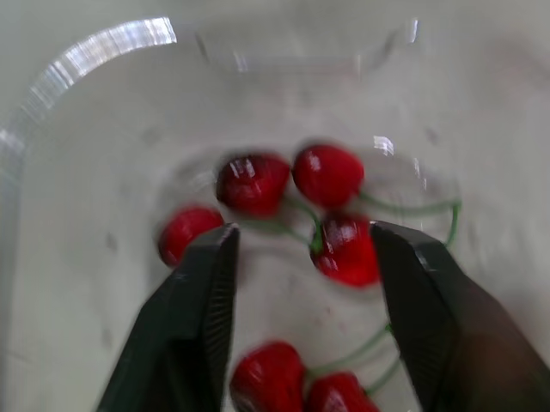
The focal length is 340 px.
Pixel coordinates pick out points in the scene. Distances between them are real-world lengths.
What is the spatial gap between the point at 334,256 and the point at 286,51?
10.4 centimetres

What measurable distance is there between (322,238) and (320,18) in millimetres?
112

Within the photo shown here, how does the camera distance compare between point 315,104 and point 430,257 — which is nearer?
point 430,257

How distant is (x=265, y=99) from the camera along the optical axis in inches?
6.41

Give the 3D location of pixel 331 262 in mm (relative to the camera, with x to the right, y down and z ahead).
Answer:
(22, 23, 140)

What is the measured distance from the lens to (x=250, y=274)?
149 mm

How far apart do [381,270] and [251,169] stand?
7.1 centimetres

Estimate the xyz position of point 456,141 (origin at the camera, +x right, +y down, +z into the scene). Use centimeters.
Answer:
(8.4, -3.0, 15.6)

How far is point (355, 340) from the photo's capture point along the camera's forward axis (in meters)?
0.143

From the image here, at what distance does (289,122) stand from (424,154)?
65 mm

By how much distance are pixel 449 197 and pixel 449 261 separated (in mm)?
92

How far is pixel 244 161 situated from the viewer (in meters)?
0.145

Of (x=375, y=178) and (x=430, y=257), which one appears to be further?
(x=375, y=178)

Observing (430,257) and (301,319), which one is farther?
(301,319)

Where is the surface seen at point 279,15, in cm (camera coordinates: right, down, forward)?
(0.1, -9.8, 17.1)

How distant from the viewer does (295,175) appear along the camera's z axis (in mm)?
148

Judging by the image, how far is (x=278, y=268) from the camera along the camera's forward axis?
149mm

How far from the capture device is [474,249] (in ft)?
0.479

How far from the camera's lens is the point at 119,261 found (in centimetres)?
15.0

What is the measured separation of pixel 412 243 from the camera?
77 mm

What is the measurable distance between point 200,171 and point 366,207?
78mm
